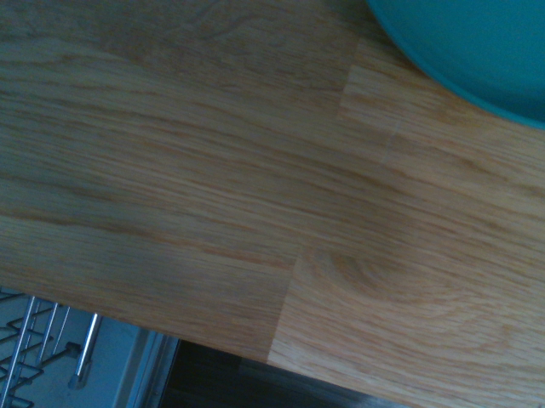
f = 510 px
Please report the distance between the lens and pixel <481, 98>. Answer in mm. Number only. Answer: 189
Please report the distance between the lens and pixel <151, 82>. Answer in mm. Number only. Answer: 203
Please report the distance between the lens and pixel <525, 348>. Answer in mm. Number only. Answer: 203
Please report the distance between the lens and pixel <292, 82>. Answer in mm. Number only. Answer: 203
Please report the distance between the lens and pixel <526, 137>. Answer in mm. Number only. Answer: 204
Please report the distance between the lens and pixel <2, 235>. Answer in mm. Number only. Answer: 201
